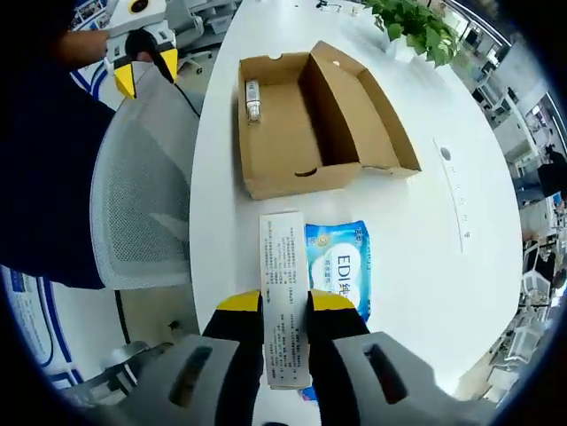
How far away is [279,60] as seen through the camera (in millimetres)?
307

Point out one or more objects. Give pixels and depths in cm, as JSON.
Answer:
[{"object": "narrow white carton", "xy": [286, 294], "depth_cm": 10.1}, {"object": "table", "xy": [425, 266], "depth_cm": 27.4}, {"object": "shoe box", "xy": [310, 125], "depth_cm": 34.4}, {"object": "flat blue plastic wipes pack", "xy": [340, 266], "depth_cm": 24.7}]

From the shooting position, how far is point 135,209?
9.04 inches

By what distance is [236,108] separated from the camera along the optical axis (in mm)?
363

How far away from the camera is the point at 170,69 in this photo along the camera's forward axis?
0.126 meters

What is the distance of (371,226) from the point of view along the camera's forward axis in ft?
0.971

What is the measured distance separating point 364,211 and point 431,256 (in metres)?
0.181

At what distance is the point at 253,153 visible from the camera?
0.329 metres

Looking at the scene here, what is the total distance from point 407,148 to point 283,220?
31.9 cm

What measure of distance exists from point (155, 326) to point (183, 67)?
8.819 feet

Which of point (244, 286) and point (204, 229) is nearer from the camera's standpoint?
point (244, 286)

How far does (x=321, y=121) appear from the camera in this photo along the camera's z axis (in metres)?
0.336

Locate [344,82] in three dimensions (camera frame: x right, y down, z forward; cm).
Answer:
(12.5, -26.6, 30.8)

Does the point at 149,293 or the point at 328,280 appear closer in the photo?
the point at 328,280

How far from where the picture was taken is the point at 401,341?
239 millimetres

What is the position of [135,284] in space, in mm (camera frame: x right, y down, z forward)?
(-210, 106, 187)

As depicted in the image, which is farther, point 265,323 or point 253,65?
point 253,65

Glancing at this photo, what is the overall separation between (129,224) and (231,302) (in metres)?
0.239
